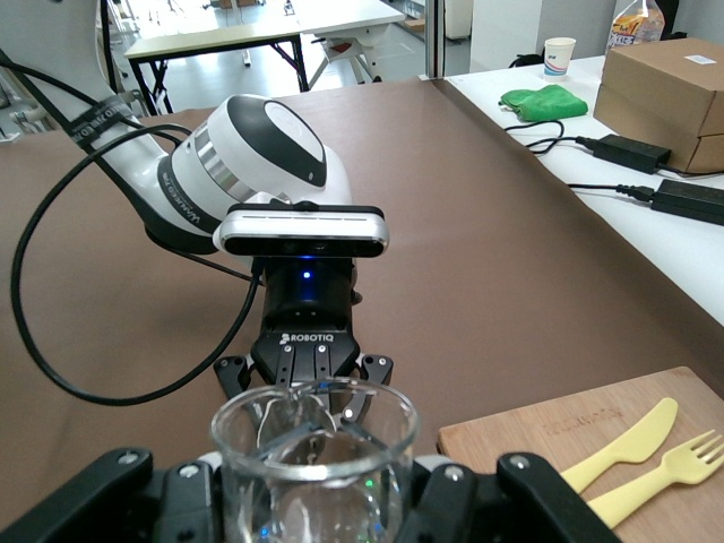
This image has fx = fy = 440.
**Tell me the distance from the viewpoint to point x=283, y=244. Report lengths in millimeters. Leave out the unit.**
246

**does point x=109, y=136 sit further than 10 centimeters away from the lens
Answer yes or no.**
yes

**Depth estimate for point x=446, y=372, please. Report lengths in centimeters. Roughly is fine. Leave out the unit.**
43

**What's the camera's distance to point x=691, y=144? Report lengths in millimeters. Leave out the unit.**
660

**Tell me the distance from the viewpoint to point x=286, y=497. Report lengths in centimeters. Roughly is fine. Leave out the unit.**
10

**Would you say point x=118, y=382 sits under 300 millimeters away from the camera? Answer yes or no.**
no

